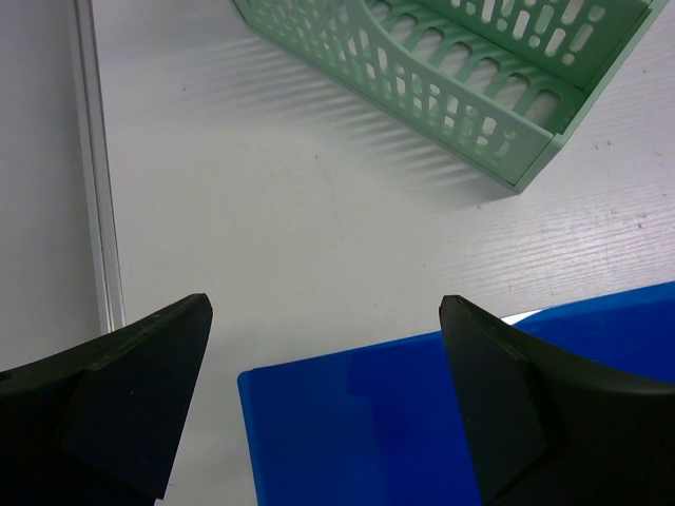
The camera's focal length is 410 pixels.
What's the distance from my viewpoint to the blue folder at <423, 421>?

approximately 270 millimeters

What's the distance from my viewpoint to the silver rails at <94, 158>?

approximately 352 millimeters

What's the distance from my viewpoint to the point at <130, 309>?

approximately 323 millimeters

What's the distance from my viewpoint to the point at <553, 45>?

approximately 255 millimeters

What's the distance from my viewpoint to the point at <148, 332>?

approximately 105 millimeters

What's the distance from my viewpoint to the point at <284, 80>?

approximately 318 millimeters

